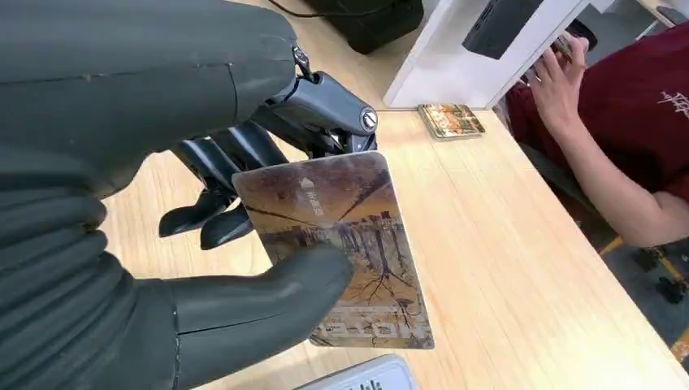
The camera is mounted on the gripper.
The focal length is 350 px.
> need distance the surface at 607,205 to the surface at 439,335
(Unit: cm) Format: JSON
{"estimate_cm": 47.6}
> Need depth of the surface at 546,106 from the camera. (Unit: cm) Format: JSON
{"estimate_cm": 60.9}
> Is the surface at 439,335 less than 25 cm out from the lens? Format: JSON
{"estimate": false}
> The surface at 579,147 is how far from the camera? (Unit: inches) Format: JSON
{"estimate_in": 23.7}
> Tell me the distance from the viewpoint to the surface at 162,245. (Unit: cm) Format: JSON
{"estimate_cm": 25.9}
